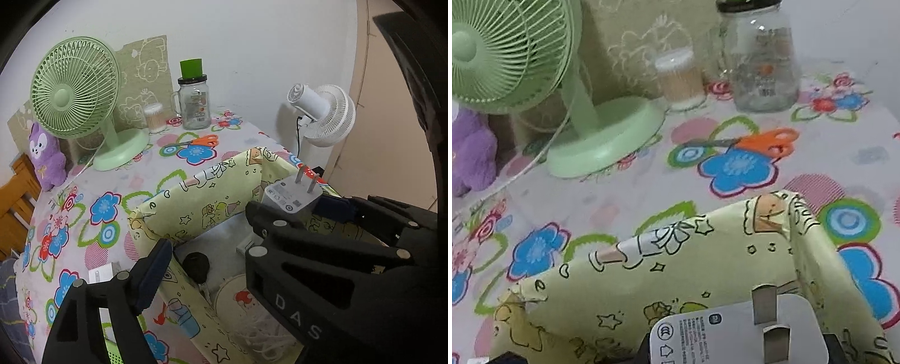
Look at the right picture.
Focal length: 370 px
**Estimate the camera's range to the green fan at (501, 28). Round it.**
Maybe 0.30 m.

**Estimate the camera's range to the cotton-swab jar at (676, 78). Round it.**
Maybe 0.47 m.

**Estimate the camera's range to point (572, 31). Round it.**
Maybe 0.33 m.

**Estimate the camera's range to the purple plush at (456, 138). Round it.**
Maybe 0.50 m.

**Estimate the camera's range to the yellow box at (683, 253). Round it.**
Maybe 0.17 m.

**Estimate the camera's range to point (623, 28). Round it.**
Maybe 0.52 m.

